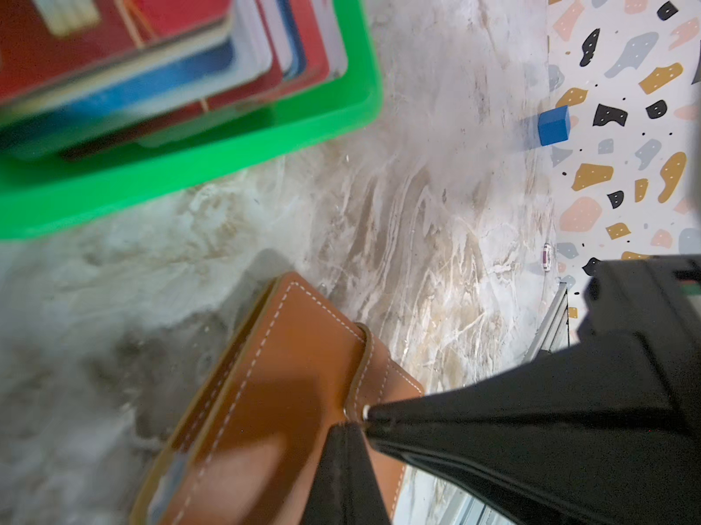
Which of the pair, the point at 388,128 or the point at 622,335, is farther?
the point at 388,128

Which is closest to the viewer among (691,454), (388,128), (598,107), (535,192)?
(691,454)

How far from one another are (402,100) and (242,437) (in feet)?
0.561

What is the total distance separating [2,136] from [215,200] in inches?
1.76

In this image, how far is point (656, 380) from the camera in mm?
72

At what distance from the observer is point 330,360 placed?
10.6 centimetres

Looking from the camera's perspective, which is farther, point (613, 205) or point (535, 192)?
point (613, 205)

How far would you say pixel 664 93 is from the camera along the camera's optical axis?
44.6cm

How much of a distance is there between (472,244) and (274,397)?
205 millimetres

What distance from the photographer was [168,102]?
6.2 centimetres

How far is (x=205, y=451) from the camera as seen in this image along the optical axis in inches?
2.88

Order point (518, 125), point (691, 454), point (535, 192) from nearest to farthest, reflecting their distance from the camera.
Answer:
1. point (691, 454)
2. point (518, 125)
3. point (535, 192)

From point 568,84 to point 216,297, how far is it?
638 millimetres

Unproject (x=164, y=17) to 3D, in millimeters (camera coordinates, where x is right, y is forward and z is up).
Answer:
(-33, 53, 40)

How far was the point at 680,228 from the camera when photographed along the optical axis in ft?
1.544

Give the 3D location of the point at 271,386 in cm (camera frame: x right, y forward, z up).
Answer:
(-2.4, 8.8, -3.5)

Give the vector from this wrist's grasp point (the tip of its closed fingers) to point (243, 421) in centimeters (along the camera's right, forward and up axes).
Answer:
(-2.7, -1.1, 1.3)

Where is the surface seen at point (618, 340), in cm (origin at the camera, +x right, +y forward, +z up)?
(7.2, 8.0, -2.0)

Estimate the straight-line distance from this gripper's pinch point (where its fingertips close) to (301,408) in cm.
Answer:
1.7

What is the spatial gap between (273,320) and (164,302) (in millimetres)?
31

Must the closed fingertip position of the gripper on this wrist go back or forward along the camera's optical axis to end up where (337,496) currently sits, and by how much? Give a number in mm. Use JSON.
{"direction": "back", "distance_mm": 28}

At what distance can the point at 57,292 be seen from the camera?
0.217ft

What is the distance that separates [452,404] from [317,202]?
8.6 centimetres

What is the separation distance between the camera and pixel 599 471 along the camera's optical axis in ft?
0.217

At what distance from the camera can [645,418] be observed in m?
0.071

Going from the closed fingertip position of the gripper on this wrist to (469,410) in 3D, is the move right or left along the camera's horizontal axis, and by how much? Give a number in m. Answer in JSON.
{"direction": "right", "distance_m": 0.038}

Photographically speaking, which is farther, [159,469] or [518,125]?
[518,125]
